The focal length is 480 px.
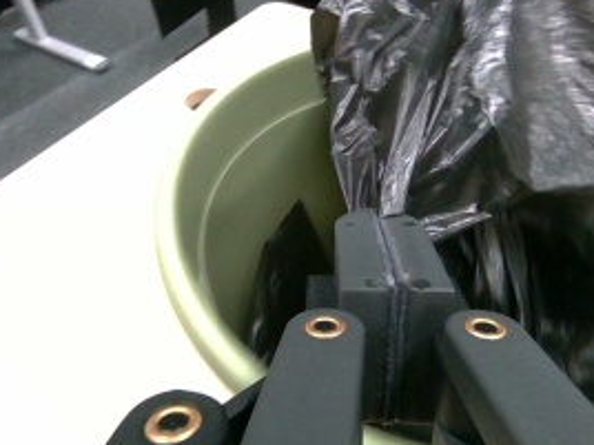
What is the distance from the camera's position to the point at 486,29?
16.5cm

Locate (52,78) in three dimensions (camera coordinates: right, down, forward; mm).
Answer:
(-912, -540, 1857)

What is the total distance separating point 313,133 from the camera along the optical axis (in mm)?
259

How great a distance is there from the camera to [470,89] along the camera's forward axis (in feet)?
0.504

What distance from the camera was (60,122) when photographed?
166.5 cm

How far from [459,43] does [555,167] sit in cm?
6.8

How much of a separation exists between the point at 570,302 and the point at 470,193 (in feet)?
0.144

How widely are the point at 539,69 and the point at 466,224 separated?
0.061 m

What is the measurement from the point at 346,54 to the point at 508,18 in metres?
0.059

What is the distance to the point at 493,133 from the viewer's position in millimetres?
140

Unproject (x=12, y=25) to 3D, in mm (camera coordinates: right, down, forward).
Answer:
(-1230, -857, 2160)

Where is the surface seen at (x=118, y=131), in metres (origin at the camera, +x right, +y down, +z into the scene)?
(-0.188, -0.097, 0.524)

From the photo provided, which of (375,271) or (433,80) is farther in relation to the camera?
(433,80)

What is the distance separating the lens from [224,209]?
0.727ft

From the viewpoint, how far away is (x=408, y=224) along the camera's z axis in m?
0.112

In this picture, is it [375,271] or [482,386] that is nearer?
[482,386]

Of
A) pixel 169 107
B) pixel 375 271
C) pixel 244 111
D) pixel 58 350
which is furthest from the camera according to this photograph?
pixel 169 107

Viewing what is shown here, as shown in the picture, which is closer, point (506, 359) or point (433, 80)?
point (506, 359)

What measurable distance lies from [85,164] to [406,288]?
474 mm

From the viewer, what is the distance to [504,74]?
0.154 m

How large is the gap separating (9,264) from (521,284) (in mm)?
408

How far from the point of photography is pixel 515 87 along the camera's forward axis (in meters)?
0.148

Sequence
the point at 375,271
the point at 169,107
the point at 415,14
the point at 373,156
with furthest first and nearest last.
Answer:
the point at 169,107 > the point at 415,14 > the point at 373,156 > the point at 375,271
